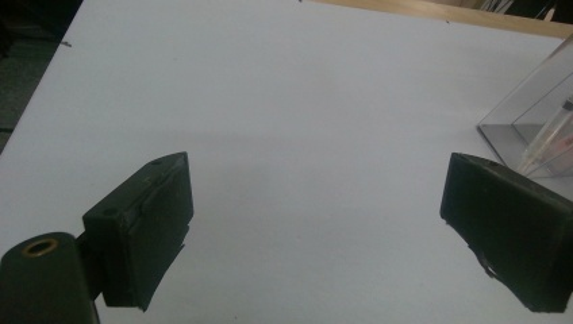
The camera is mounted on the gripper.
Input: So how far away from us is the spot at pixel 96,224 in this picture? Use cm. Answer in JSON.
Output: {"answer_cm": 6.2}
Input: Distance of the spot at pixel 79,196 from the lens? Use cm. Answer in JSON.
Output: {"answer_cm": 15.4}
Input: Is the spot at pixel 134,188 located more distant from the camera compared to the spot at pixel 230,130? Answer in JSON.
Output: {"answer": false}
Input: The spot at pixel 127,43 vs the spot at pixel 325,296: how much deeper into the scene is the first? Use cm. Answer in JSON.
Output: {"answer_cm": 8.1}
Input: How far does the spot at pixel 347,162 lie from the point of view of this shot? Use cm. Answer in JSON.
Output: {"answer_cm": 20.5}
